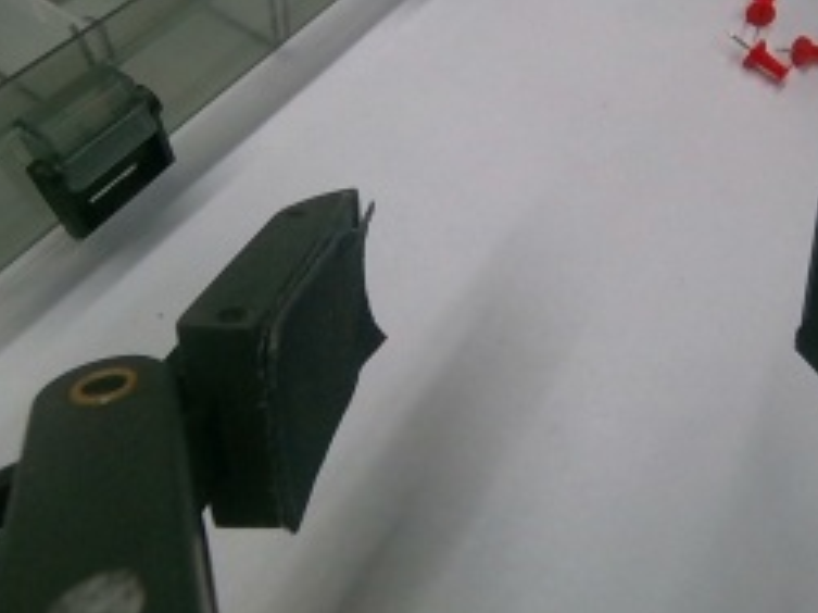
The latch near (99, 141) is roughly 1 inch across.
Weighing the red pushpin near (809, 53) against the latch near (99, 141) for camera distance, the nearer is the latch.
